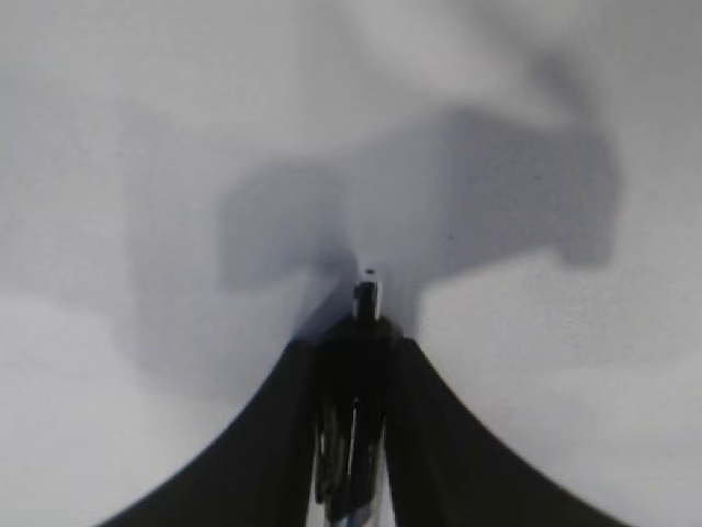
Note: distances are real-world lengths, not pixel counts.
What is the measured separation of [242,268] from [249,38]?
0.045m

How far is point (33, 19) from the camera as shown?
3.79 inches

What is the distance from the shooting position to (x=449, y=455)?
2.94 inches

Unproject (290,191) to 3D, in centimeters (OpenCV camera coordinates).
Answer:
(-1.3, -1.0, 10.8)

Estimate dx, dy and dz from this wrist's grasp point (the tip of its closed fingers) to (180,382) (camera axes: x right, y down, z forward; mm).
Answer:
(-38, 6, 1)

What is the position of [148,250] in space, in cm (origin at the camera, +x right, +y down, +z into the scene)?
(-4.2, 0.2, 11.1)

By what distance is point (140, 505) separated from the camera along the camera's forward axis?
0.209 ft

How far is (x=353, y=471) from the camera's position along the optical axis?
0.117 m

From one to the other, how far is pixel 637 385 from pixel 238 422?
93mm

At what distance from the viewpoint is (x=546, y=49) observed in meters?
0.100

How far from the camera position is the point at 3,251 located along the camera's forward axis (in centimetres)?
11.1

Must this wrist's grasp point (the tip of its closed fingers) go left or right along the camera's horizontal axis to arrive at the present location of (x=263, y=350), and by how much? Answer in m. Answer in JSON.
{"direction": "left", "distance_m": 0.019}

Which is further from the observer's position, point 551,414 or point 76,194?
point 551,414

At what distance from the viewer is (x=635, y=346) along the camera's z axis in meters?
0.121

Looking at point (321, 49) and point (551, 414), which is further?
point (551, 414)

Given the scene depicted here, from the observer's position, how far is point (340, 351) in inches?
4.36

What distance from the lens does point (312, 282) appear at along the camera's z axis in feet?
0.376

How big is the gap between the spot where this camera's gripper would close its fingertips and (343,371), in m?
0.010

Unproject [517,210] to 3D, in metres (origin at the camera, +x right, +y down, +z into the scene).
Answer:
(0.033, -0.007, 0.110)

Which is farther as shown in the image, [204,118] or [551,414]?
[551,414]

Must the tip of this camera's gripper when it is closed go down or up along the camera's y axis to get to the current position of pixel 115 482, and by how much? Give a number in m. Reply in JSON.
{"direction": "down", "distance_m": 0.032}

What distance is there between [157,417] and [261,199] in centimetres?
5.8

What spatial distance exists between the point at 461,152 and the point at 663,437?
87mm

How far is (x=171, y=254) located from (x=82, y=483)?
65 mm

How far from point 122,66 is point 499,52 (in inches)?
2.73
